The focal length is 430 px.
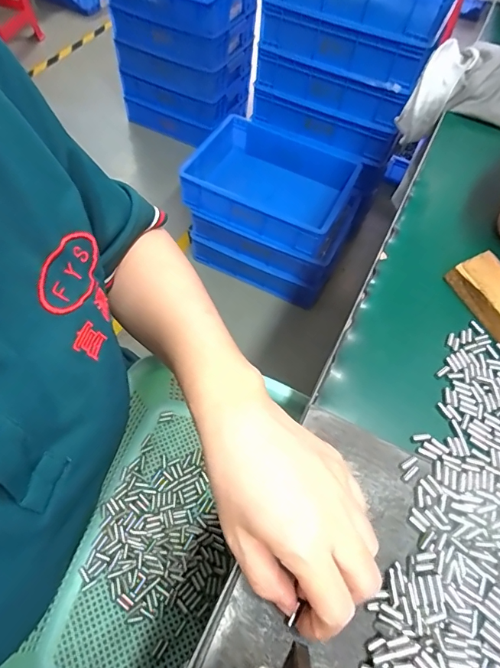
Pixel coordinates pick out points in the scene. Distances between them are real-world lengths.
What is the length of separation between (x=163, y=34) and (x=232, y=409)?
1415 mm

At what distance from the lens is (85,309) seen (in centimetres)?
23.1

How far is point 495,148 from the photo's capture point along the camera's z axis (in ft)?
1.654

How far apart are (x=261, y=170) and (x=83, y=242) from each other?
43.51 inches

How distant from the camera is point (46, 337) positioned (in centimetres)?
21.4

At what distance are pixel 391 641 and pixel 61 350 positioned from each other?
23.9 centimetres

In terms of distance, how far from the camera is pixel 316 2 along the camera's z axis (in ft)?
2.950

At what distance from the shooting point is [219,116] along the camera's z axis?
146.2cm

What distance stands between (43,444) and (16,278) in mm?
80

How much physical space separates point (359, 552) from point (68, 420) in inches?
6.49

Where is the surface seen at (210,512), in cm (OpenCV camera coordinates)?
(-3.9, 17.1, 43.2)

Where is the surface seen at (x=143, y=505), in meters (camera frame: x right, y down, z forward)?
(-0.102, 0.162, 0.424)

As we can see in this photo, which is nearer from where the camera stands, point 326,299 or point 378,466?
point 378,466

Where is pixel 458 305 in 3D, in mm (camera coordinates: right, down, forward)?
(184, -26, 386)

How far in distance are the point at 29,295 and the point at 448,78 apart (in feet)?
1.812

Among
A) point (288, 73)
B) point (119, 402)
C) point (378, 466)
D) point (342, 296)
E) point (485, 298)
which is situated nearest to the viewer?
point (119, 402)

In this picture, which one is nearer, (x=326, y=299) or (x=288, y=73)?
(x=288, y=73)

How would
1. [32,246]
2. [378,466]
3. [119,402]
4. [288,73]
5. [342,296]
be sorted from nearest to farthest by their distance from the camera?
[32,246] < [119,402] < [378,466] < [288,73] < [342,296]

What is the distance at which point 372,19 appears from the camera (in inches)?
34.63

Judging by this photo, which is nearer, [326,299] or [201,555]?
[201,555]

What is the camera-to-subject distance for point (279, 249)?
112.5 cm

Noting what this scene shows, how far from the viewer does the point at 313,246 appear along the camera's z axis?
3.433 ft

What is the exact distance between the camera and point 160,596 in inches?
15.51
